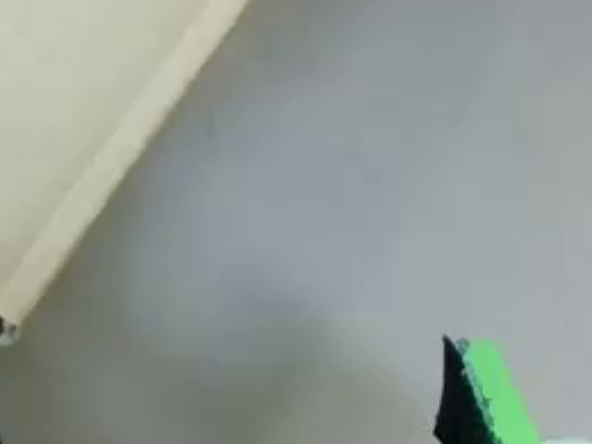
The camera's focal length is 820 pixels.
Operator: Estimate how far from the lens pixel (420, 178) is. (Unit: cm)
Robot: 27.0cm
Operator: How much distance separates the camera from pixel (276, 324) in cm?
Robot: 25.5cm
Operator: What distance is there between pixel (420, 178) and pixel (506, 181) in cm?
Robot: 3.3cm
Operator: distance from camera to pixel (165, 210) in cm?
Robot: 24.8cm
